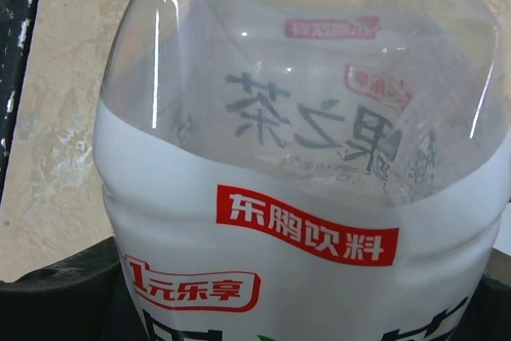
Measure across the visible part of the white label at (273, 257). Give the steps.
Actual size ≈ 5.9 cm
Edges: (119, 246), (481, 274)
Size in the image = sqrt((481 - 119)^2 + (274 - 246)^2) = 363 px
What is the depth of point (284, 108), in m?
0.267
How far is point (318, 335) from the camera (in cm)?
6.2
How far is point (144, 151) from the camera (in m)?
0.057
